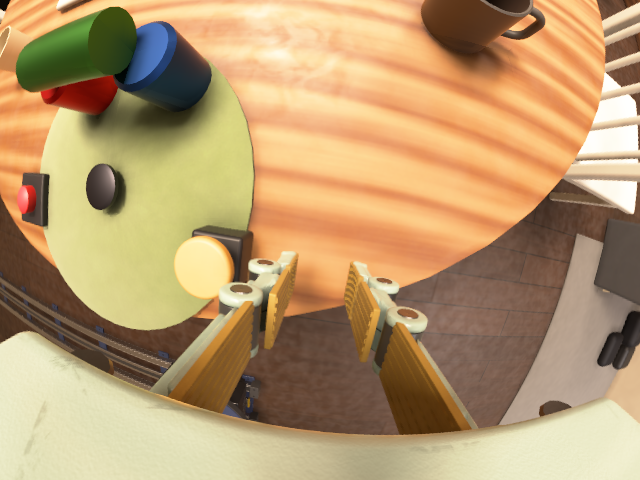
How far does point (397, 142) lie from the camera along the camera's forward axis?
250mm

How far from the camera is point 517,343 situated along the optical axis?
3.613ft

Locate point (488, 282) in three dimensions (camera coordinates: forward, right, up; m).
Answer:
(1.044, 0.735, -0.185)

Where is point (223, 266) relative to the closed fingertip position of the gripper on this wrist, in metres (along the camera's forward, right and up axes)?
(0.005, -0.075, 0.013)

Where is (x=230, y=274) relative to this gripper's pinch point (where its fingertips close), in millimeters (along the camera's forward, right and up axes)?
(8, -70, 7)

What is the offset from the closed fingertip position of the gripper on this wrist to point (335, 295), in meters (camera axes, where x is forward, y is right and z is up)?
(0.081, 0.015, -0.023)

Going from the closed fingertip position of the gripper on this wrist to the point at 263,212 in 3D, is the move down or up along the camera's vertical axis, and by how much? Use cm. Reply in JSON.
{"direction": "up", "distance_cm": 6.0}

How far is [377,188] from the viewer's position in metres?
0.26

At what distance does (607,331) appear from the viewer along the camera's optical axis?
1089 mm

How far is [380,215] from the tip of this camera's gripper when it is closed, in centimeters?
10.4

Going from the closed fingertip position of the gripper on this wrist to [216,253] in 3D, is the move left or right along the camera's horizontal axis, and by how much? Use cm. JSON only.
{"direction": "left", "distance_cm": 8.0}

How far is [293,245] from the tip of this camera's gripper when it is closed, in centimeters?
8.2

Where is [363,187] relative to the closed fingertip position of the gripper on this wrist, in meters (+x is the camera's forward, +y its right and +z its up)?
(0.061, 0.040, 0.083)

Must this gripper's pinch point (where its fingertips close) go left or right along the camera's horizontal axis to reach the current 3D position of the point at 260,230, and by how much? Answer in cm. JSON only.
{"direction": "left", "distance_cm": 6.0}

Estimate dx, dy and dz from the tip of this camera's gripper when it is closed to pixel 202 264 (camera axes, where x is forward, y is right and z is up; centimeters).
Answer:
(0.5, -9.3, 1.4)

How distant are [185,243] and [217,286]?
0.139ft

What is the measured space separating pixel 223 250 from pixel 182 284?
4.8cm

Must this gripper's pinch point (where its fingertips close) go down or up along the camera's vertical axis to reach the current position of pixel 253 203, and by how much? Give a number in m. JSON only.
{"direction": "up", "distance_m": 0.069}

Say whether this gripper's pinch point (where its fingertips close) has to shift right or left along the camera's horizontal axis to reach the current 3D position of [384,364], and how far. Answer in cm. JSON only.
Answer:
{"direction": "right", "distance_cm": 2.9}

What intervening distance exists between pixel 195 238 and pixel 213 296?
0.05 meters
